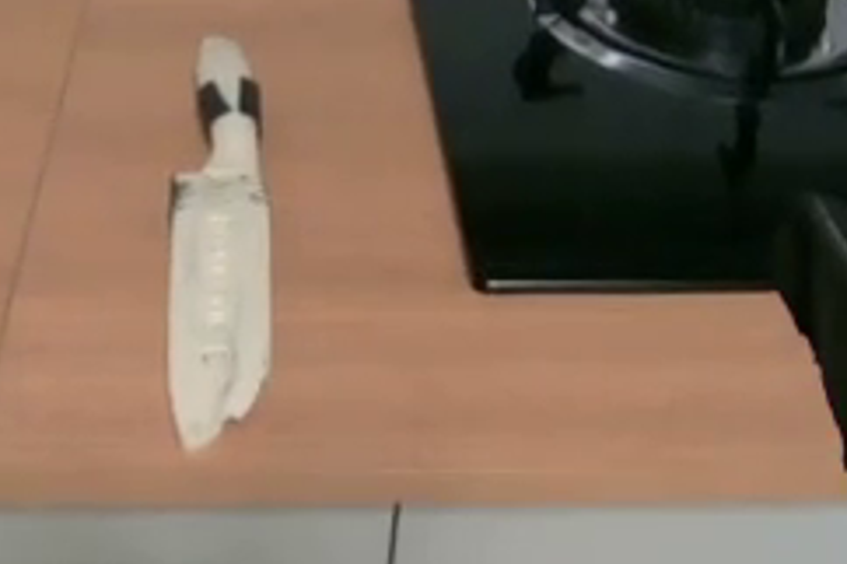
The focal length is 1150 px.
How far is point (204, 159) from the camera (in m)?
0.539
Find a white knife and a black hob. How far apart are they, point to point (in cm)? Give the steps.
White knife: pixel (222, 264), depth ≈ 46.7 cm
Black hob: pixel (722, 50), depth ≈ 60.8 cm
Offset across the image ≈ 28.5 cm
Depth offset = 60.8 - 46.7 = 14.1 cm
Total distance = √(offset across the image² + depth offset²) = √(28.5² + 14.1²) = 31.8 cm
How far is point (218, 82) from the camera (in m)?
0.556
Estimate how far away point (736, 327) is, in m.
0.469
